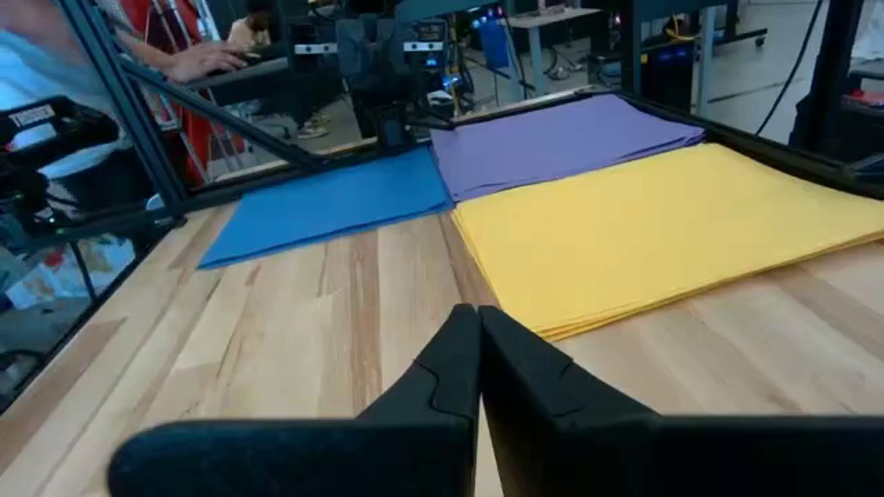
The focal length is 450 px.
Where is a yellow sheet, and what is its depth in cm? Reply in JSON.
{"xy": [597, 243], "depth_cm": 38.8}
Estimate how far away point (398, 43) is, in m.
0.54
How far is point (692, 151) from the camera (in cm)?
50.7
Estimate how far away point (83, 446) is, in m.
0.31
